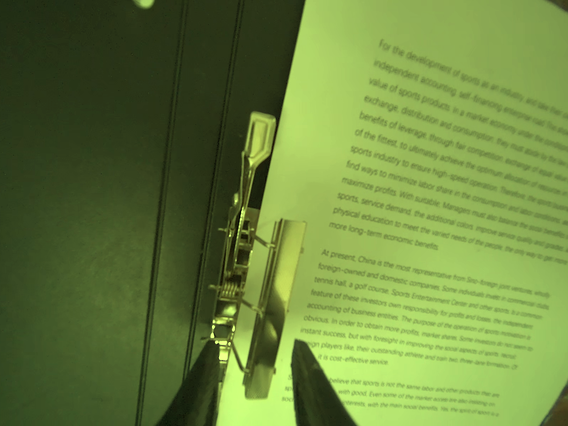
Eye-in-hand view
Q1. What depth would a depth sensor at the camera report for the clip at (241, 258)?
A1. The clip at (241, 258) sits about 10.4 cm away.

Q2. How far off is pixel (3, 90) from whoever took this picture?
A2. Depth: 7.2 cm.

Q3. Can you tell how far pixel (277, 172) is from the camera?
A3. Approximately 10.3 cm.

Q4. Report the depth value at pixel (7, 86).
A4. Looks like 7.3 cm.

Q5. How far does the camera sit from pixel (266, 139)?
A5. I'd say 9.5 cm.

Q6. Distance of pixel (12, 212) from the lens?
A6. 7.9 cm from the camera.

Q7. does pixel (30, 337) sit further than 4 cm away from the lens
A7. Yes.

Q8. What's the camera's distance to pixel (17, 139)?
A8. Approximately 7.6 cm.

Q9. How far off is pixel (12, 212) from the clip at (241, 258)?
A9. Close to 9.0 cm.

